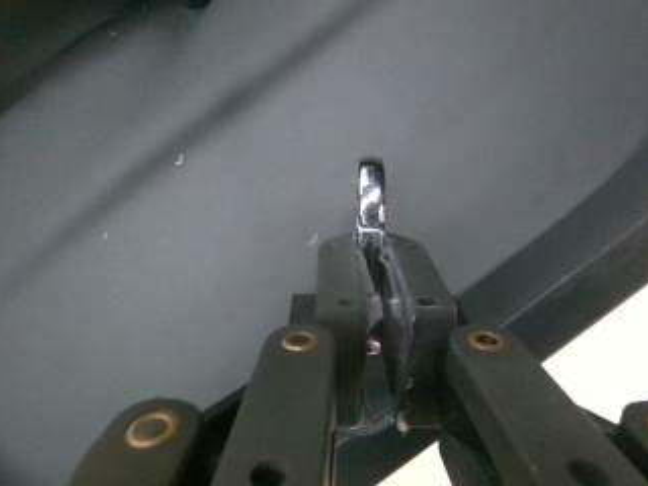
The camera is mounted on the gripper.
1. In three-dimensional space, how far apart are the spot at pixel [5, 397] and the spot at pixel [152, 65]? No need to be exact.
Around 11 cm, point to point.
2. depth of the spot at pixel [450, 195]
No need to be exact.
It's roughly 14 cm from the lens.
3. Is the spot at pixel [152, 65] more distant from the camera than 5.9 cm? Write 1 for yes and 0 for no.
1
4. Estimate how far from the lens the spot at pixel [533, 84] is. No need to be exact.
It's roughly 14 cm from the lens.
5. Give me the depth of the spot at pixel [5, 397]. No need to be exact.
Looks like 14 cm.
